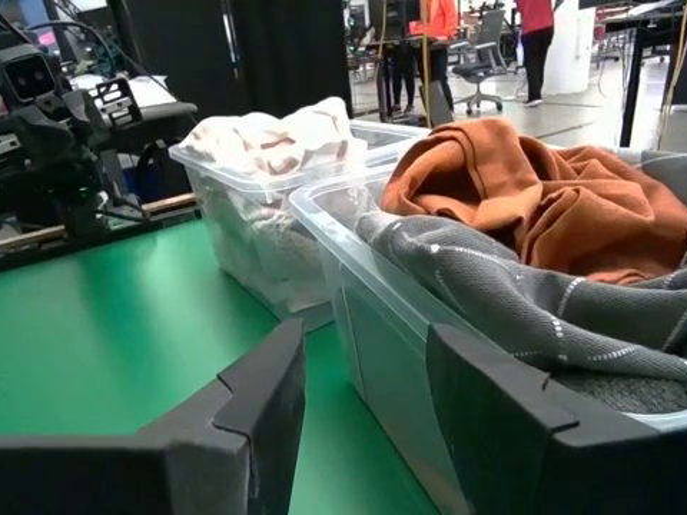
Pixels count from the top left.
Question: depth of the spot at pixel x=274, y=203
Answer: From the lens, the spot at pixel x=274, y=203 is about 0.375 m away.

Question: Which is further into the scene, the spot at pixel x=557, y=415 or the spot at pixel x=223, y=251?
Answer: Measured from the camera, the farther of the spot at pixel x=557, y=415 and the spot at pixel x=223, y=251 is the spot at pixel x=223, y=251.

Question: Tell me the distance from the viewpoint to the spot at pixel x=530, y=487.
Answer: The spot at pixel x=530, y=487 is at a depth of 0.065 m.

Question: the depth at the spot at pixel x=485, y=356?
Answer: From the viewpoint of this photo, the spot at pixel x=485, y=356 is 0.086 m away.

